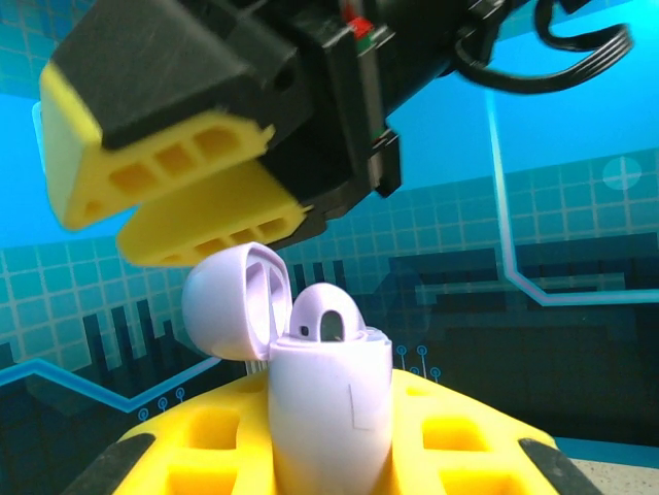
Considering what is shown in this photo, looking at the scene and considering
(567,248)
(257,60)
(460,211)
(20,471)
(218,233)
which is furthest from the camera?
(460,211)

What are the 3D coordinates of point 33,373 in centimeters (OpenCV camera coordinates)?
(-36.6, 15.7, 49.0)

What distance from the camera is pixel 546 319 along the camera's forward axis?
59.9 cm

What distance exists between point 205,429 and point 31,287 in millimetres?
556

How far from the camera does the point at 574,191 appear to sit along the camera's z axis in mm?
562

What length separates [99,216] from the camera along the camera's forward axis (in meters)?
0.105

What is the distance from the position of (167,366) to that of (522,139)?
0.660 meters

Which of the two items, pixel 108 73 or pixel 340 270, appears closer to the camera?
pixel 108 73

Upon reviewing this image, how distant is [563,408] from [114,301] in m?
0.695

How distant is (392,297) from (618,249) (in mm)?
339

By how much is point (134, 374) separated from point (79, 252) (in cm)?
20.1

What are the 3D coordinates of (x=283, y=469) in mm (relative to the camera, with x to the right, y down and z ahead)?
(-7, 34, 60)

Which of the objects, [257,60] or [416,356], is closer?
[257,60]

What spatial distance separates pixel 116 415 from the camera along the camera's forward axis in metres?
0.576

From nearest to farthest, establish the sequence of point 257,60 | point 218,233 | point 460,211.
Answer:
1. point 257,60
2. point 218,233
3. point 460,211

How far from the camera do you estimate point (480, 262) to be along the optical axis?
63.1cm

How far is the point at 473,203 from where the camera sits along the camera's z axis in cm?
62.4

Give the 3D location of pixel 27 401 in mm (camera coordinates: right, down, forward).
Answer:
(-366, 187, 481)

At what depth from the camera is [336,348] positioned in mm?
60

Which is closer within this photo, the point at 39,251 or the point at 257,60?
the point at 257,60

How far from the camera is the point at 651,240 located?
1.738 feet

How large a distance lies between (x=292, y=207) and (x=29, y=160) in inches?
21.40

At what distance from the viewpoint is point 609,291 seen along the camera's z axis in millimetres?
558
